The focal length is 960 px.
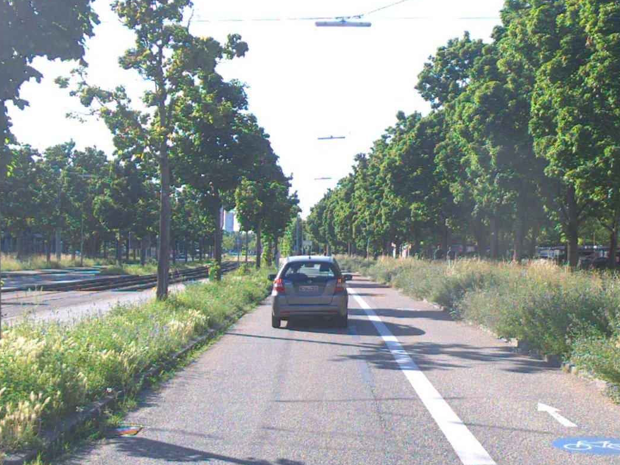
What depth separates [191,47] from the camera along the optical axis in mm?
21928

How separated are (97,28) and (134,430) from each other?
189 inches

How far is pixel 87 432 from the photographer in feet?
28.6

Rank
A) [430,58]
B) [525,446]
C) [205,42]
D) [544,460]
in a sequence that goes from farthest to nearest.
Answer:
[430,58] > [205,42] > [525,446] > [544,460]

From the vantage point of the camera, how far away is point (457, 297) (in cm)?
2285

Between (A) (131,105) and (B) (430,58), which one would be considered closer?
(A) (131,105)

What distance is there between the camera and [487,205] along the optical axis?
59138 mm

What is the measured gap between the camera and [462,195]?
5482 centimetres

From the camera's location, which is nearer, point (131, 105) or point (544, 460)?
point (544, 460)

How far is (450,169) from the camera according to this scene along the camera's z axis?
55.7 m

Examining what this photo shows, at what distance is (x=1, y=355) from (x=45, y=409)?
2.07 meters

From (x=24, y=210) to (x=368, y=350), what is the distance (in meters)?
70.1

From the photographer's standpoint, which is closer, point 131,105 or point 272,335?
point 272,335

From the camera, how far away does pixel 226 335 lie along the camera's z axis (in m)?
18.8

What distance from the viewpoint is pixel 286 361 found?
14300mm

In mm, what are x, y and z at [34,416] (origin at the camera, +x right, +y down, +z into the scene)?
(-2243, 1429, 7935)

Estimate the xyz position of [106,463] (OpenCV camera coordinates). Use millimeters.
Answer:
(-1584, 1716, 7548)

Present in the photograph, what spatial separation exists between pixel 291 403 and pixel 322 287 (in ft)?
31.8

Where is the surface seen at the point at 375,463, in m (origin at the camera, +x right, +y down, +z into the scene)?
(0.50, 1.67, 7.24)

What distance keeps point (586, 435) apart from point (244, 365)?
6.66 metres

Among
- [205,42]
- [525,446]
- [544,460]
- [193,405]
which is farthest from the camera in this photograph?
[205,42]

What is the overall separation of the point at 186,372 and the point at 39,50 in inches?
185

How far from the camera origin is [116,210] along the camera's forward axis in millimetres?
69842
